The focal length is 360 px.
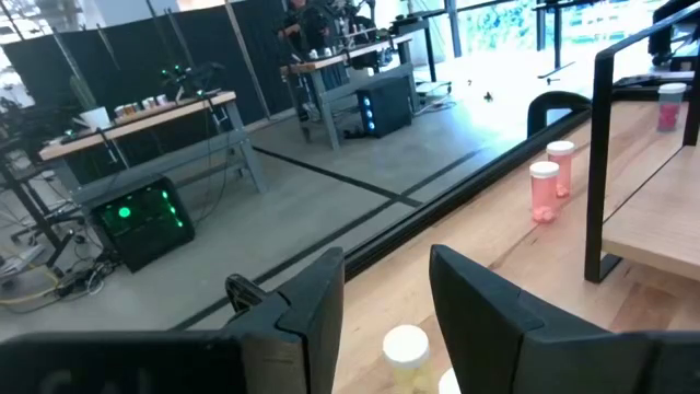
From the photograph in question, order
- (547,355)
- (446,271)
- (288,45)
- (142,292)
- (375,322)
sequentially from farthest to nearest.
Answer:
1. (288,45)
2. (142,292)
3. (375,322)
4. (446,271)
5. (547,355)

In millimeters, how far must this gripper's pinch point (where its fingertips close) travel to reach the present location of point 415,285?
238

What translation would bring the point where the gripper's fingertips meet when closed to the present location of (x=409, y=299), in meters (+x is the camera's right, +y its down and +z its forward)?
(0.041, 0.070, 0.211)

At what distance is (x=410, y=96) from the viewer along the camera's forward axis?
305.0cm

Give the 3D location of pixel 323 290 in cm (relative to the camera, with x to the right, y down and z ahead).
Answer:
(-0.6, 1.9, 7.5)

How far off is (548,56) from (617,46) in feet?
12.538

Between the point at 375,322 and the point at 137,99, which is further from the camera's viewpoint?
the point at 137,99

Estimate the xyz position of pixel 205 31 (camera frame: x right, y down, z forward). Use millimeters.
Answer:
(-1412, -1612, 3346)

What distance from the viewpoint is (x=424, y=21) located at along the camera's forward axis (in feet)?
10.599

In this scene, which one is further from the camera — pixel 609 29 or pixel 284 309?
pixel 609 29

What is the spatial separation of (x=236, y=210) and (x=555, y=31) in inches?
126.62

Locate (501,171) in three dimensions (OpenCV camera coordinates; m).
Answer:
(0.198, -0.039, 0.472)

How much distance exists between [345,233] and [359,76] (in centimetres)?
174.5

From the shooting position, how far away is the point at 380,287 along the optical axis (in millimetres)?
344

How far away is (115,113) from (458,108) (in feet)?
8.640

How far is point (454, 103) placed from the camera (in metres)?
3.366

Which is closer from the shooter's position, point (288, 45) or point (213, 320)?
point (213, 320)

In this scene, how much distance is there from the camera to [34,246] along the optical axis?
2.110 metres

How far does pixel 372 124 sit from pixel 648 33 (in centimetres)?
276.2

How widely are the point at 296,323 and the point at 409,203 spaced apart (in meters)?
1.908

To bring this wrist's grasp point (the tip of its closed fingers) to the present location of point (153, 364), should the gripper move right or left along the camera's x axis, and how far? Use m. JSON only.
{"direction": "left", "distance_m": 0.031}

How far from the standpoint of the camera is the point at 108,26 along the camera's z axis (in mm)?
2787

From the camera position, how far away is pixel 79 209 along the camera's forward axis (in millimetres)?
2159

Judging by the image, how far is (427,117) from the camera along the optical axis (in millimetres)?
3206

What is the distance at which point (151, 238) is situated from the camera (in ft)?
6.874

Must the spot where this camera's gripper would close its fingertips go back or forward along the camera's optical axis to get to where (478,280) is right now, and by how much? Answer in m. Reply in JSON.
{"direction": "back", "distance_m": 0.031}

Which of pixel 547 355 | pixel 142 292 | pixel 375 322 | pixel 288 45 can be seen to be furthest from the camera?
pixel 288 45
